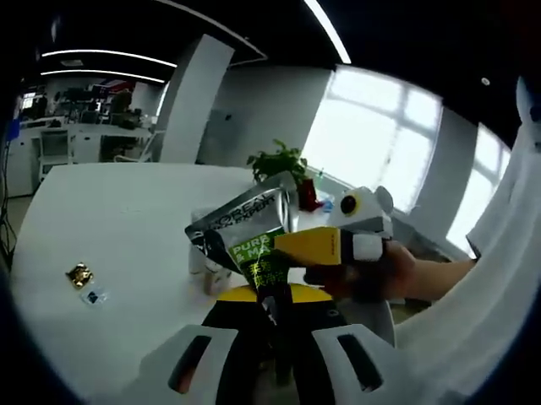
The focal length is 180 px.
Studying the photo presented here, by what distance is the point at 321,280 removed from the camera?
0.635 ft

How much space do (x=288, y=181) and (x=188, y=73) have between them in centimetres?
305.4

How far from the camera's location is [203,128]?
9.245ft

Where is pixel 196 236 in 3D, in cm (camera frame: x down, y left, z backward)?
(2.7, 6.1, -13.0)

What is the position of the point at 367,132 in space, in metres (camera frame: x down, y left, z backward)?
(-0.967, -1.275, -2.085)

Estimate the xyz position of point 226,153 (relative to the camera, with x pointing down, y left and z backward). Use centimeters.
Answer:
(-97.8, 95.2, -343.5)

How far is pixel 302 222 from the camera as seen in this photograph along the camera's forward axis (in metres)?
0.936

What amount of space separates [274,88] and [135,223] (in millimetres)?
3138

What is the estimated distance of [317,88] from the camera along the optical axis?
2.347m

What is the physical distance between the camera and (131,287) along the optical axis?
0.839 ft

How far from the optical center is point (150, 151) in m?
1.688

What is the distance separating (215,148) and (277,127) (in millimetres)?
1523

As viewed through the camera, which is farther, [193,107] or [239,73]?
[239,73]

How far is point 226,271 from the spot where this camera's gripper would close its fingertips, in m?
0.262

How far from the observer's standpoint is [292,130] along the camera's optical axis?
266.3cm

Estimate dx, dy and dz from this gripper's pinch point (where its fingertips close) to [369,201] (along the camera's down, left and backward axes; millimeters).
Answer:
(-52, -114, -64)

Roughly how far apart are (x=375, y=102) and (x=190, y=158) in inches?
124.12

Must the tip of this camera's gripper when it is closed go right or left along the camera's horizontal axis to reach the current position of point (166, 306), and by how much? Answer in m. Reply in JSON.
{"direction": "left", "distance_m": 0.213}

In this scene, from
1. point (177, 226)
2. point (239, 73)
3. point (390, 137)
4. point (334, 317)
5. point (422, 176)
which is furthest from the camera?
point (239, 73)

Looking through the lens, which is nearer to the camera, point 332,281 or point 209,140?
point 332,281

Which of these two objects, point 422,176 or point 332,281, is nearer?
point 332,281

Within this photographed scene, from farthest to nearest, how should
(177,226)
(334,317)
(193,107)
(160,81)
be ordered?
(160,81), (193,107), (177,226), (334,317)

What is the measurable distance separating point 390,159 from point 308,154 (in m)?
1.212

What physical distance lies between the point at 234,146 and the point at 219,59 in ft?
5.715

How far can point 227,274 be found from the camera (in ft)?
1.165

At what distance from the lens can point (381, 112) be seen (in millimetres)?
1917

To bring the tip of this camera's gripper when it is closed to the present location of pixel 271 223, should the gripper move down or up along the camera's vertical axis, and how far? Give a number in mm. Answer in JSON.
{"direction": "up", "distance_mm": 36}
